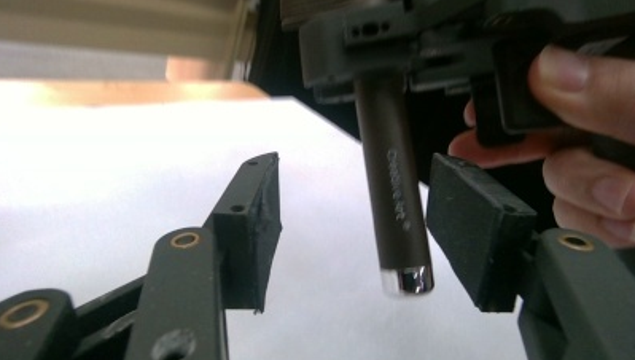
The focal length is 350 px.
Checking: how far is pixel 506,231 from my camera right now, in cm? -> 7.4 cm
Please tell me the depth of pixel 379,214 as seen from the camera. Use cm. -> 12.1 cm
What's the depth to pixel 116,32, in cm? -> 129.4 cm
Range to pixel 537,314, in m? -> 0.070 m
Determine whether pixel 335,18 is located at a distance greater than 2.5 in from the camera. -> yes
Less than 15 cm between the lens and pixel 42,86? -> no
